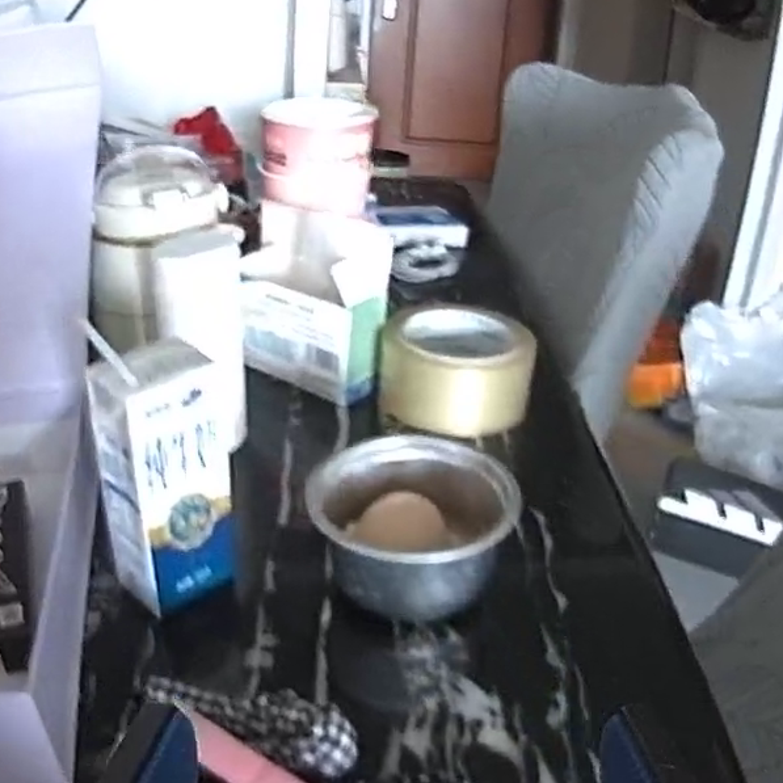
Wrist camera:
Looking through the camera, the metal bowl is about 15.8 in away.
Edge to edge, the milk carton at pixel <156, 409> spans 2.3 in.
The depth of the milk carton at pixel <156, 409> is 12.4 in.
